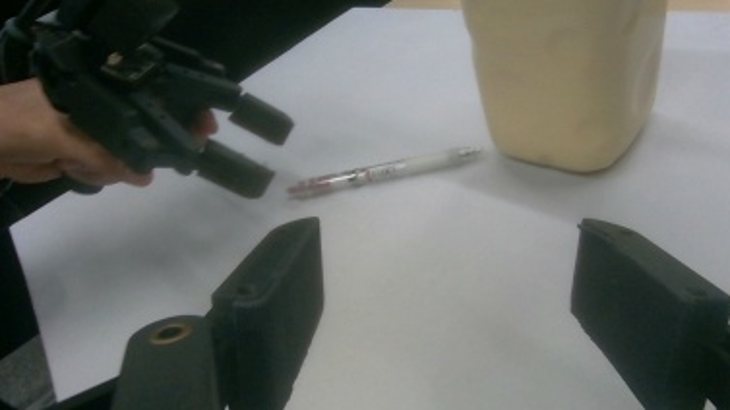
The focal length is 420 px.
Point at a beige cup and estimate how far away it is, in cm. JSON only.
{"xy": [566, 37], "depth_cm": 18.9}
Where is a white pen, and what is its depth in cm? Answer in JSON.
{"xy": [363, 175], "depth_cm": 30.2}
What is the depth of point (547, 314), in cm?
19.5
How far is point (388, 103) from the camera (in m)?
0.38
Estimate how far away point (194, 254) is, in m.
0.31
